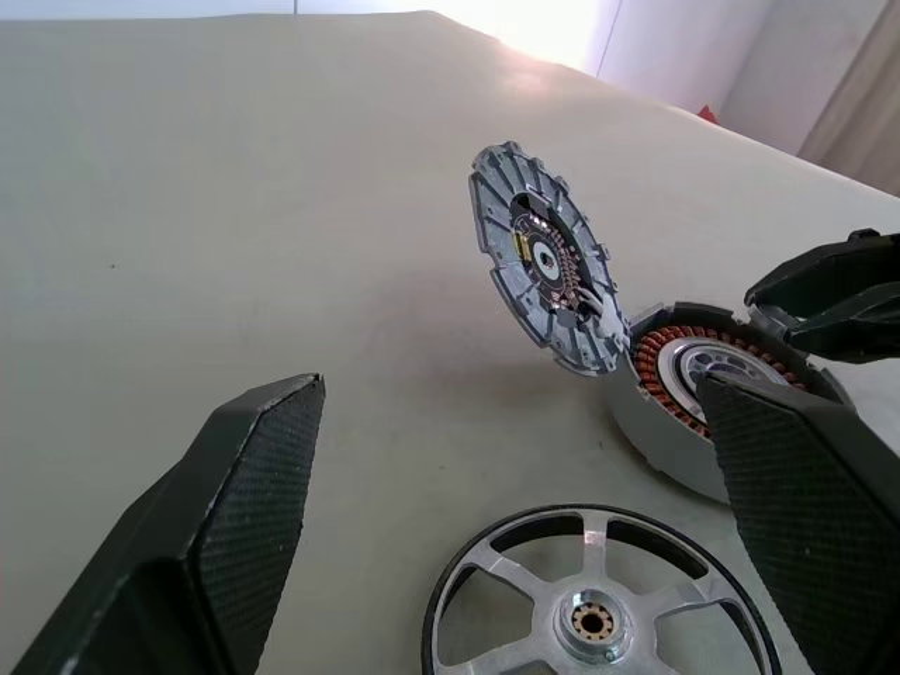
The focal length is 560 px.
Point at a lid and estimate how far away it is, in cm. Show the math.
Pixel: (551, 273)
Edges: (481, 153), (613, 369)
Apparent size = sqrt((613 - 481)^2 + (369 - 153)^2) = 253 px
True size ≈ 9.1 cm
Distance = focal length * true size / apparent size = 560 * 9.1 / 253 = 20.1 cm
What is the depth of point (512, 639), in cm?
15.5
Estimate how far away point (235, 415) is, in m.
0.075
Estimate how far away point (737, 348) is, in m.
0.237
